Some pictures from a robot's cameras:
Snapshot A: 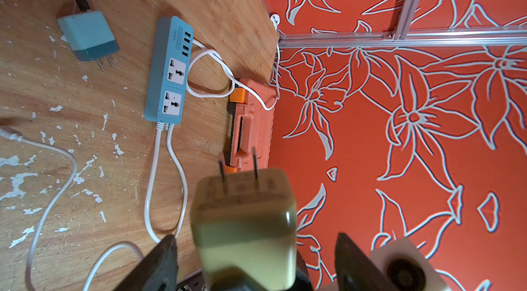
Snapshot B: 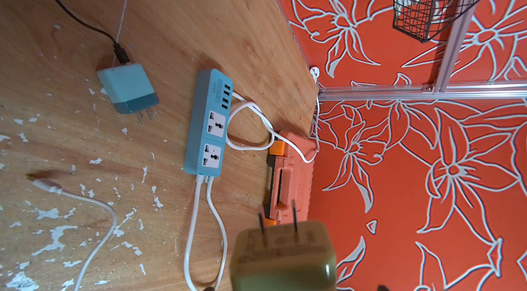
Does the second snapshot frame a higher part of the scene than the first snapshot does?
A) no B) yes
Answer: B
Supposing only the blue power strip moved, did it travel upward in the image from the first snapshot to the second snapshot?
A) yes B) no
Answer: B
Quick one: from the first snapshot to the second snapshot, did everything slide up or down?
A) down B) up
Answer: A
